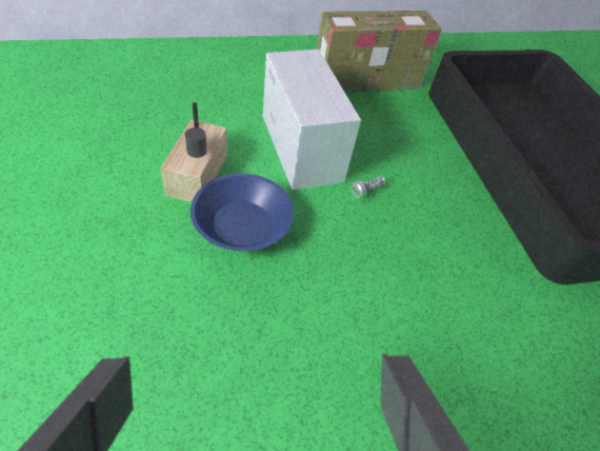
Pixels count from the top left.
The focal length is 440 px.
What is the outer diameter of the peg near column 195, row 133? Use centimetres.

1.7

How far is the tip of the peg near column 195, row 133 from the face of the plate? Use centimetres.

1.8

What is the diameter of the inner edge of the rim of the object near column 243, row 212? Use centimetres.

7.4

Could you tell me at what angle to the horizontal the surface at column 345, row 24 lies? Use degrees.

1

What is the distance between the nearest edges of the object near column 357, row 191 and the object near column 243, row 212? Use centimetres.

6.5

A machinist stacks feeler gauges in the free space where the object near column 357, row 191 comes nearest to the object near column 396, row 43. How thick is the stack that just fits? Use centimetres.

14.2

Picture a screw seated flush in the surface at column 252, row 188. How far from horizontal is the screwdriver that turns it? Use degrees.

41

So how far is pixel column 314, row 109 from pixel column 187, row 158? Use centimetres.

11.0

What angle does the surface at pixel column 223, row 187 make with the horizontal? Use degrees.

51

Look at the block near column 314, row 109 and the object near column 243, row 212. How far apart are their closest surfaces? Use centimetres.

2.1

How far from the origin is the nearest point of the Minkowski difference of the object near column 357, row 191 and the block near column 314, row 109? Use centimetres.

1.2

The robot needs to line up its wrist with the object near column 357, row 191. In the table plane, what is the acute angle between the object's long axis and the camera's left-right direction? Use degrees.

32

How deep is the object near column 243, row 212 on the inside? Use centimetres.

1.6

